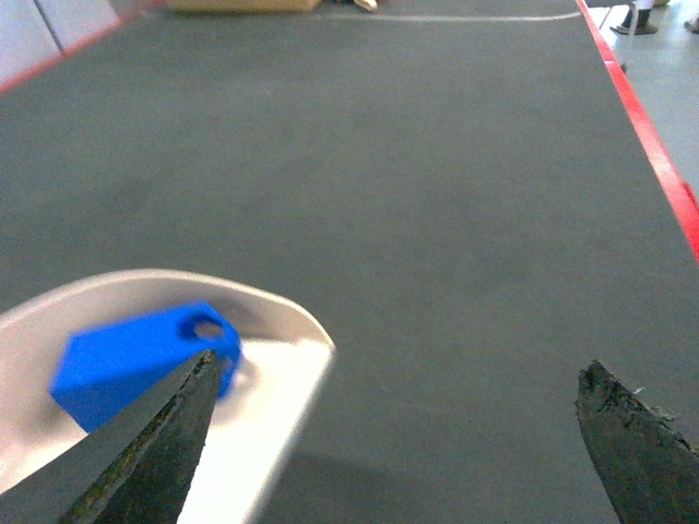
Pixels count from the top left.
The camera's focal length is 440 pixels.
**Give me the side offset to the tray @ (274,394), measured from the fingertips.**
left 5.8 centimetres

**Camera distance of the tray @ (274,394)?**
25.1 centimetres

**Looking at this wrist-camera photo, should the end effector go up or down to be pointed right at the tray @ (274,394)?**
down

